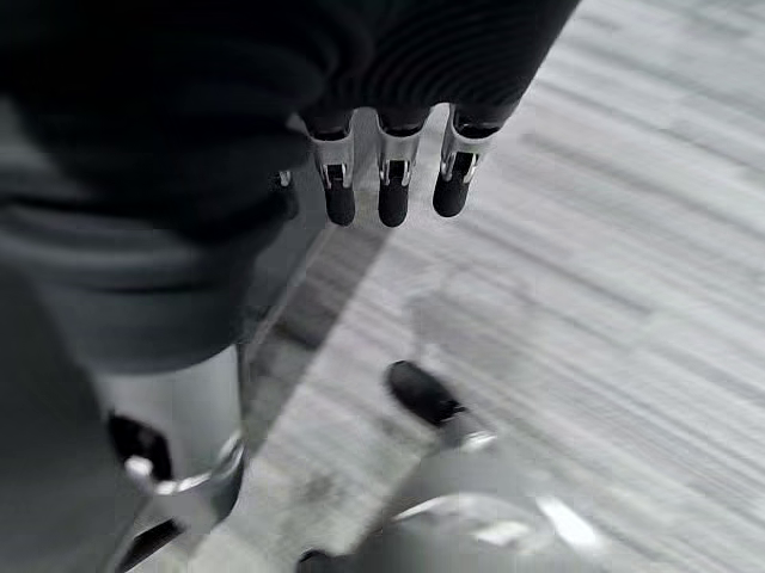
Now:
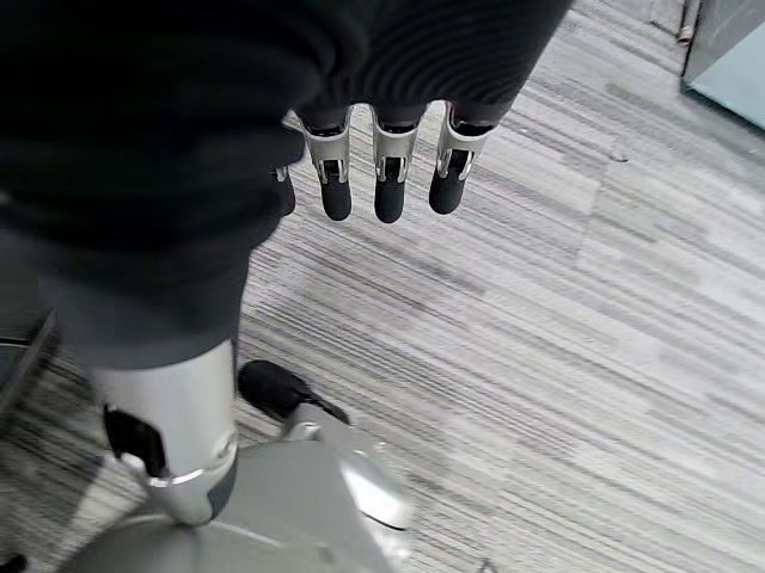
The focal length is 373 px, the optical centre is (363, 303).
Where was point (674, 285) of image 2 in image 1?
out of view
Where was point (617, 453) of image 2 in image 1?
out of view
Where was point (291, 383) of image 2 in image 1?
[440, 392]
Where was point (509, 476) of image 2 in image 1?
[679, 522]
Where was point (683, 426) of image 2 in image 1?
out of view
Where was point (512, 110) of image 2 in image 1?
[681, 121]
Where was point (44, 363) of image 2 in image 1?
hidden
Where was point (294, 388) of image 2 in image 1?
[444, 397]
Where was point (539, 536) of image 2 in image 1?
out of view
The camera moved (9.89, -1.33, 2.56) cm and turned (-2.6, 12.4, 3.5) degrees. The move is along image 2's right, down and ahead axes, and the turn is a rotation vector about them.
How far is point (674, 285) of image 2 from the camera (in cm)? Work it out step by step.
Same point in image 1: out of view, so can't triangulate
Depth by eye ≈ 63.2 cm
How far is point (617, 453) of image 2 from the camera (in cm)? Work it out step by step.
Same point in image 1: out of view, so can't triangulate
Depth by eye ≈ 56.0 cm
